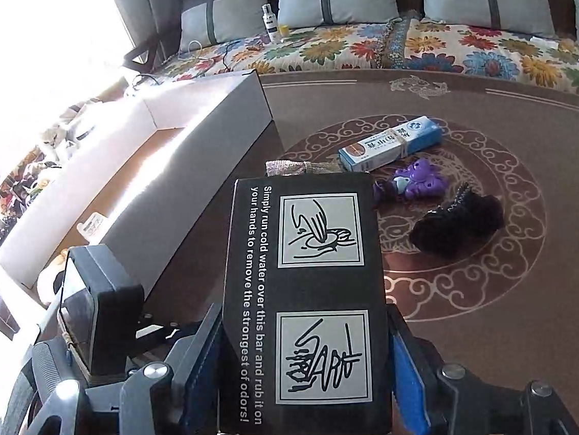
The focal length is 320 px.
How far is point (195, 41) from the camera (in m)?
1.413
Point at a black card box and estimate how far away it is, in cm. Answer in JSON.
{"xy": [303, 356], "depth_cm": 9.8}
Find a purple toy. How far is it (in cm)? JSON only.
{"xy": [420, 180], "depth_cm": 33.5}
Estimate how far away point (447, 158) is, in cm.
37.5
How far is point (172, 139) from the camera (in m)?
0.590
